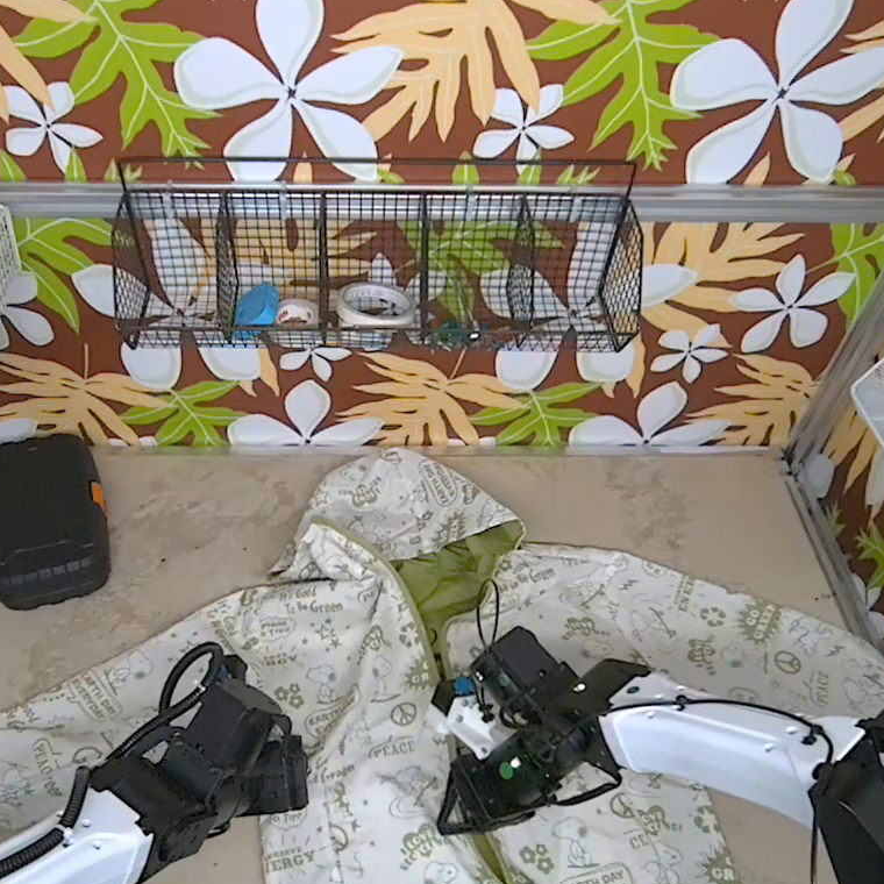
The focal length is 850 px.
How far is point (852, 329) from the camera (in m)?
1.11
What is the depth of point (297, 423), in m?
1.24
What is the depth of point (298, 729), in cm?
95.4
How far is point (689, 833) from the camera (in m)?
0.88
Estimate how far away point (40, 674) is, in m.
1.00
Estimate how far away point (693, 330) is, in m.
1.12
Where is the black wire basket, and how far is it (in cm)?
(392, 255), 101.2 cm
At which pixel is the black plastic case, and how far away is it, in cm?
(43, 497), 110.6 cm
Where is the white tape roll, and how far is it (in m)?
(361, 304), 1.007 m
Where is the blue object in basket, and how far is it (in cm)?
(257, 306), 95.2 cm
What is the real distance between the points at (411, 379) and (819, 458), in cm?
61.0
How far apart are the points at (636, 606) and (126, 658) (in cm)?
62.3
